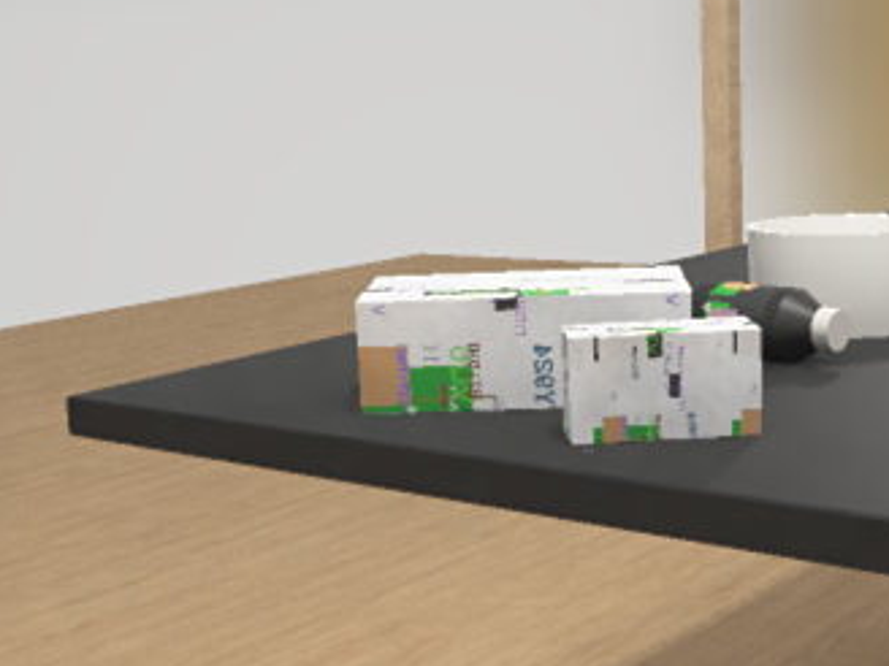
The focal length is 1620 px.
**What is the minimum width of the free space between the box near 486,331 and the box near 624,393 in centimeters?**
5.4 cm

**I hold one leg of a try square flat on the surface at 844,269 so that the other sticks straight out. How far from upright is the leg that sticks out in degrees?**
88°

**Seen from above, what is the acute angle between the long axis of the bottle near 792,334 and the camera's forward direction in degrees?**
44°

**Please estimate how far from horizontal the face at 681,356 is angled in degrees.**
90°

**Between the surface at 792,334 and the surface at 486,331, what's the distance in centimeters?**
23.8 cm

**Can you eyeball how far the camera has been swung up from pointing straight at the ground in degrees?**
81°

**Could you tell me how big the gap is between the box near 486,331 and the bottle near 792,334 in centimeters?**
3.5 cm

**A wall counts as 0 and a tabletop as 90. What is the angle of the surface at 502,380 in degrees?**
0°

